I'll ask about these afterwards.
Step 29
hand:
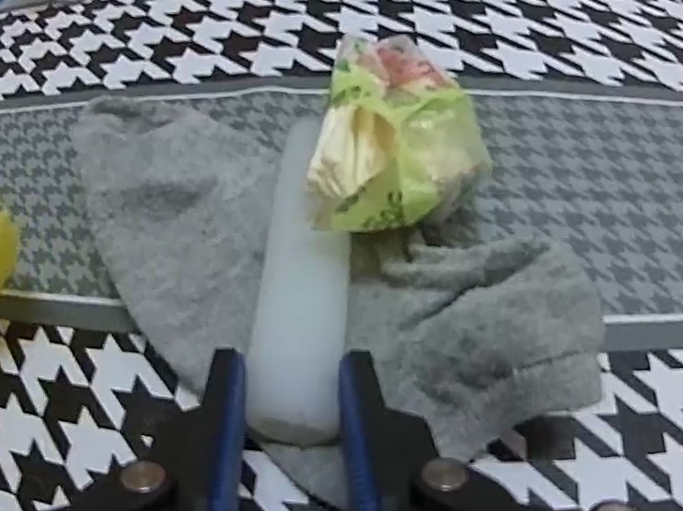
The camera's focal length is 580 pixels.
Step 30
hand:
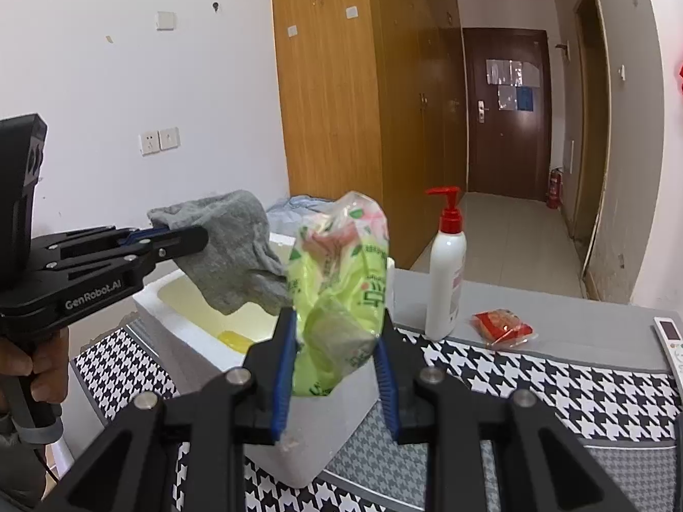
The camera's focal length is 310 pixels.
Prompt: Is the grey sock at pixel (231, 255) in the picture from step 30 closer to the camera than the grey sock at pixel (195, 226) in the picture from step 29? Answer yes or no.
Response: no

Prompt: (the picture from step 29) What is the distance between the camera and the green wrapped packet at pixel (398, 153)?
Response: 143 mm

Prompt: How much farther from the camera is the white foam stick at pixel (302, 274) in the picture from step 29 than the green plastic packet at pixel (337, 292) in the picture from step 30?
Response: 28 mm

